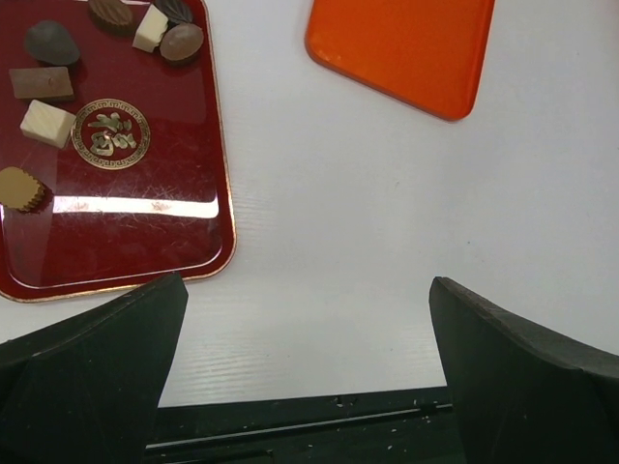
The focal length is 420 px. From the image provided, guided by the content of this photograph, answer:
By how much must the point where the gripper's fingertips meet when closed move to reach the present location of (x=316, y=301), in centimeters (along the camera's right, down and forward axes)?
(0.7, 4.2, 21.7)

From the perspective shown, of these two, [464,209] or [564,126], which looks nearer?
[464,209]

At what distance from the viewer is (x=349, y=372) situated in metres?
0.370

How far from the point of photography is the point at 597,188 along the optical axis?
19.04 inches

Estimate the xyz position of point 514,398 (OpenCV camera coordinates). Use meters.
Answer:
(0.042, 0.034, 0.083)

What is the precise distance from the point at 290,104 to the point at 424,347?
25.7cm

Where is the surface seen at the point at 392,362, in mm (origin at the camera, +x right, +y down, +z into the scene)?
(77, 121, 384)

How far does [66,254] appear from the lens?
0.309m

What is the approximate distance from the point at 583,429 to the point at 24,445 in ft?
0.294

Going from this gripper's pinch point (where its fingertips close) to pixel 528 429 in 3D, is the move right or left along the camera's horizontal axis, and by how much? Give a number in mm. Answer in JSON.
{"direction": "right", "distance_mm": 42}

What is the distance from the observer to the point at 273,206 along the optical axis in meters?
0.362

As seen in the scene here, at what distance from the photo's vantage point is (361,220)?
386 millimetres

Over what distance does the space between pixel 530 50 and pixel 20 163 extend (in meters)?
0.512

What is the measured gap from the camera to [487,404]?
96 mm

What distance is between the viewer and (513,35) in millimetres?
462

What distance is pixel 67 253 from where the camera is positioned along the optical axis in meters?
0.310

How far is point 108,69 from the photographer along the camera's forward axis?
12.93 inches

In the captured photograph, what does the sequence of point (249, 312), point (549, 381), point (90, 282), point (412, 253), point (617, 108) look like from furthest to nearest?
point (617, 108) → point (412, 253) → point (249, 312) → point (90, 282) → point (549, 381)

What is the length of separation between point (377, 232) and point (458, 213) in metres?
0.095

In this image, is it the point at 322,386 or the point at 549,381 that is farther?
the point at 322,386

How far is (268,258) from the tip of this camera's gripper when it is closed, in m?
0.211

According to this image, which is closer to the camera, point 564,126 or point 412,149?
point 412,149

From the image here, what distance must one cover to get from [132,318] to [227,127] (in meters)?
0.271

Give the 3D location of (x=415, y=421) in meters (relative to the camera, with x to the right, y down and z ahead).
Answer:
(0.099, 0.178, 0.387)

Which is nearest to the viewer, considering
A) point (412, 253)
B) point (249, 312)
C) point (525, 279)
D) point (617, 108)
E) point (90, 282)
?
point (90, 282)

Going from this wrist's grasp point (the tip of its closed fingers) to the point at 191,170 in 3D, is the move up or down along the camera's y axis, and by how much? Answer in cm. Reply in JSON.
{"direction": "up", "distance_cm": 6.8}

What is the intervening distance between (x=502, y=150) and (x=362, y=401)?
0.297 meters
